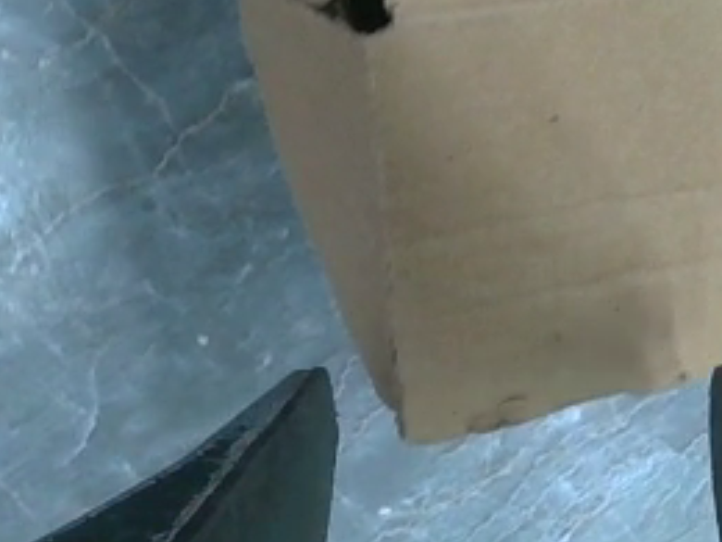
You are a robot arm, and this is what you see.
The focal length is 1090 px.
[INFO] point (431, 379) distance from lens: 0.142 metres
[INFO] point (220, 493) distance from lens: 0.103 metres
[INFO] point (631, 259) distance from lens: 0.141 metres
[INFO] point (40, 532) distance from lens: 0.204 metres
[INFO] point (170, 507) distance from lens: 0.101 metres
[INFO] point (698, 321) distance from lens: 0.146 metres
